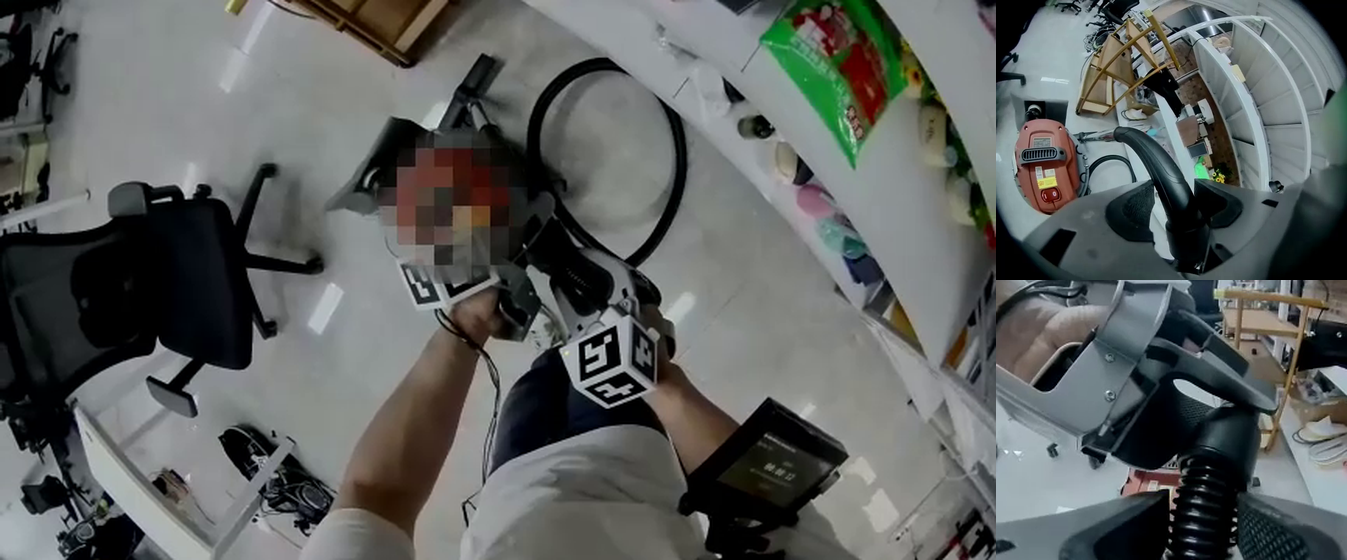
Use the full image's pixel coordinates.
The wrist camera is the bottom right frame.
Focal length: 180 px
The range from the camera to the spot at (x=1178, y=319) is 11.6 cm.
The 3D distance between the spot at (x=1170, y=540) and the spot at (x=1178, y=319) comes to 14.6 cm.
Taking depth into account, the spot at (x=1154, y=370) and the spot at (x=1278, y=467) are 95.1 cm apart.
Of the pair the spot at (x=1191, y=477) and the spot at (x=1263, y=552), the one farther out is the spot at (x=1191, y=477).
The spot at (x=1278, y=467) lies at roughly 84.0 cm from the camera.
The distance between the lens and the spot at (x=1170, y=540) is 10.9 cm.
